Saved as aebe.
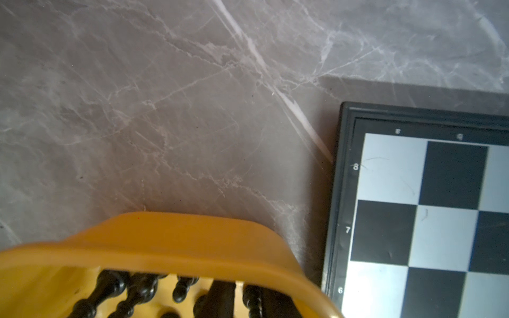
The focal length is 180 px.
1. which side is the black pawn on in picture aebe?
Left.
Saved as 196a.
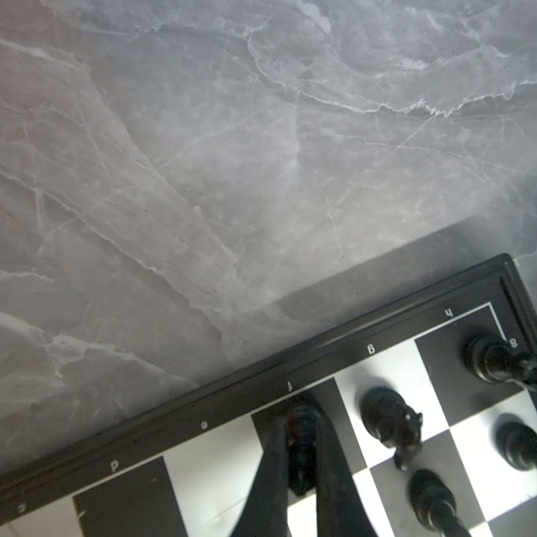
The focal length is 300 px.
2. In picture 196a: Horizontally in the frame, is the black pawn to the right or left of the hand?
Right.
